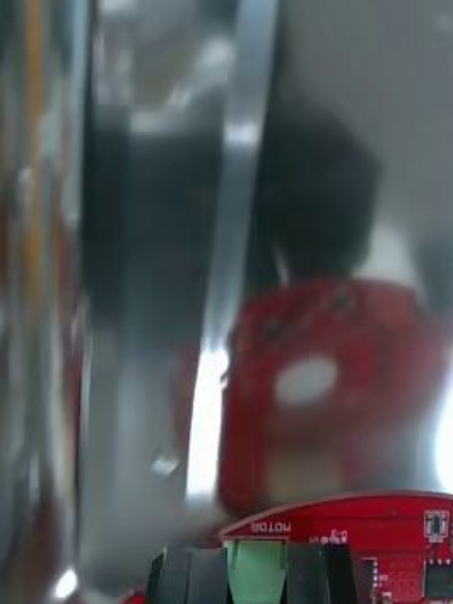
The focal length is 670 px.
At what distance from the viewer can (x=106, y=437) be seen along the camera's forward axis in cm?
14.3

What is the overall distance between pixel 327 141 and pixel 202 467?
0.075m

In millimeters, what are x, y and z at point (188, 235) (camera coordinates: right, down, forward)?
(-7, -12, 122)

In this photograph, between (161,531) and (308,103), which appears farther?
(161,531)

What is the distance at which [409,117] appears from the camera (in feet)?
0.367

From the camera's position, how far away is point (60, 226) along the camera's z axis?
11.9 centimetres

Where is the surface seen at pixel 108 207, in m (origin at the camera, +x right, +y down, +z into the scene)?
(-0.021, -0.017, 0.119)

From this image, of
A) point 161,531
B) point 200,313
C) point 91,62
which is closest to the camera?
point 91,62

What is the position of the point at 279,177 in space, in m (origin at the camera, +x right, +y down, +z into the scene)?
(0.009, -0.022, 0.117)

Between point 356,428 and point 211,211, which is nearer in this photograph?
point 211,211

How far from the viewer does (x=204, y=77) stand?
108mm

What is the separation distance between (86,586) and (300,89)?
0.122 m

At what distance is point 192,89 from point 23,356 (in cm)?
5.9

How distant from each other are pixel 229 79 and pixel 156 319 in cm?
4.7

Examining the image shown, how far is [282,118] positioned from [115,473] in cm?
8.3

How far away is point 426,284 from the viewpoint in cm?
12.8

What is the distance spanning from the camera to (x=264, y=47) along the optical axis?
10.6 centimetres

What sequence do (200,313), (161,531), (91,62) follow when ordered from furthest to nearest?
(161,531)
(200,313)
(91,62)

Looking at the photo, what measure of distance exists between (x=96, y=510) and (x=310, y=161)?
9.0 cm

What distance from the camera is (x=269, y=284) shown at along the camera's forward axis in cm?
12.7

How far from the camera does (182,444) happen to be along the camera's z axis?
5.67 inches

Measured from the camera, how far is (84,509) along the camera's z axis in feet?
0.496

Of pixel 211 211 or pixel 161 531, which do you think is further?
pixel 161 531
